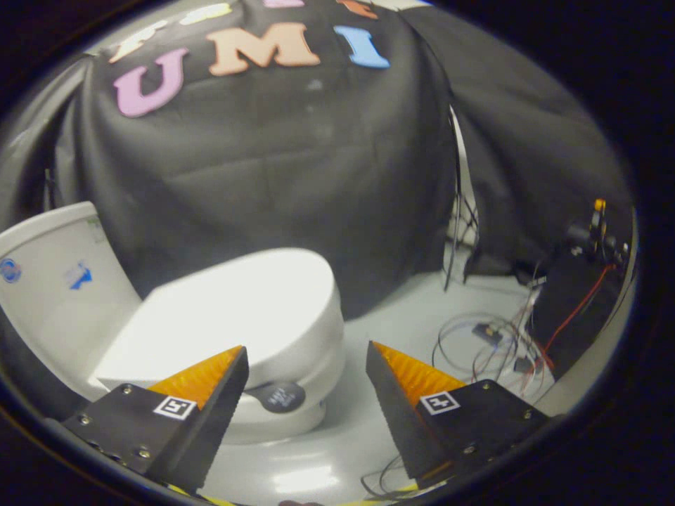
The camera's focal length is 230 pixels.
(1) How far does the spot at pixel 247,236 sit from the pale grey floor seen at 386,317?
Solution: about 64.1cm
(2) What is the distance between the camera and the pale grey floor seen at 386,317?
Solution: about 89.7cm
(3) Find the depth of the spot at pixel 169,268.
Solution: about 68.0cm
(4) What's the range from the camera to the spot at pixel 247,236?
Solution: about 71.0cm
(5) Assess if the spot at pixel 220,246 is at a larger distance from the camera than the spot at pixel 408,268. (Y/N)
Solution: N
(6) What is the depth separation between the spot at pixel 389,165 and the spot at pixel 462,284, the farther of the two?
Solution: about 30.8cm
